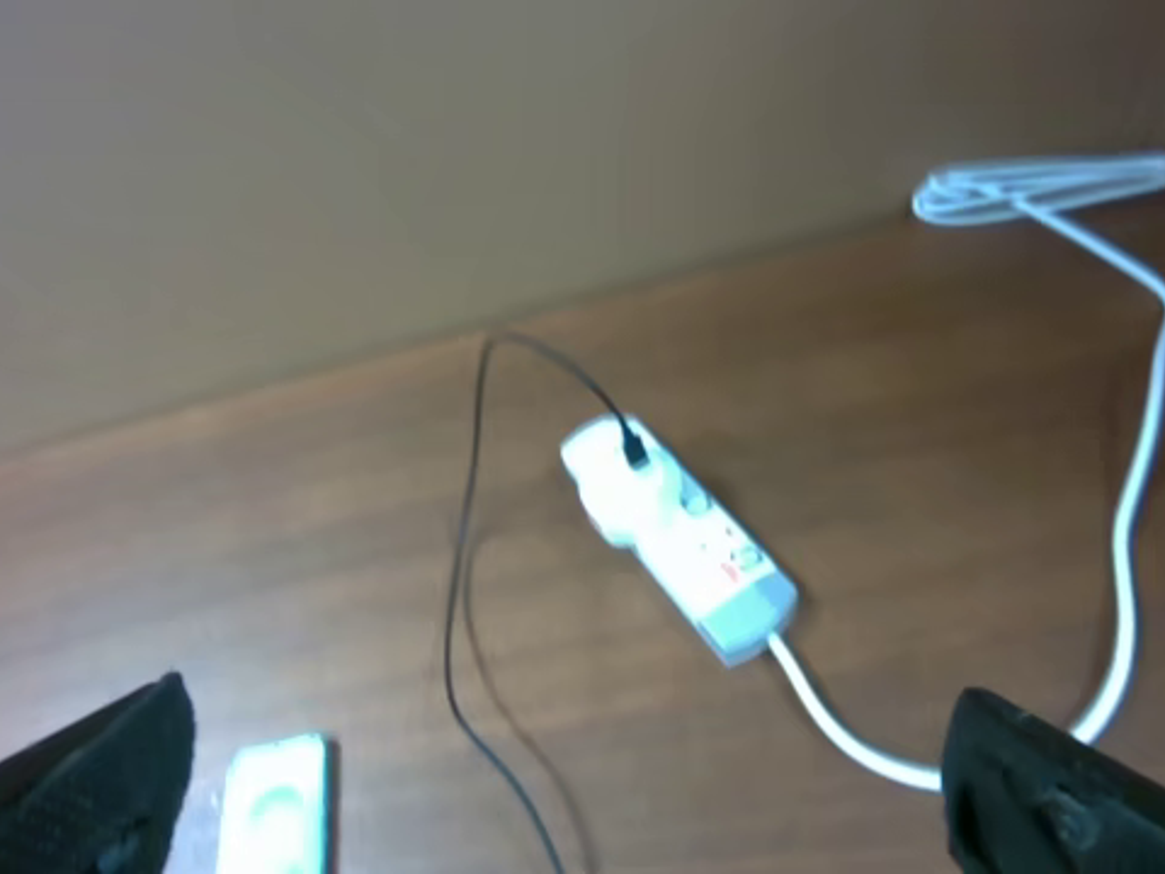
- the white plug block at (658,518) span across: 7 centimeters
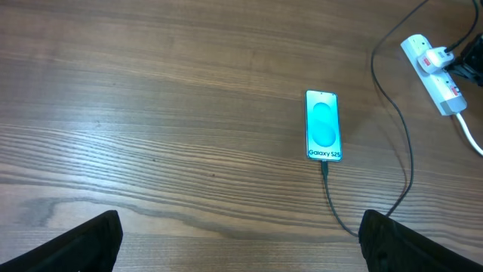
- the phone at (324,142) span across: 7 centimeters
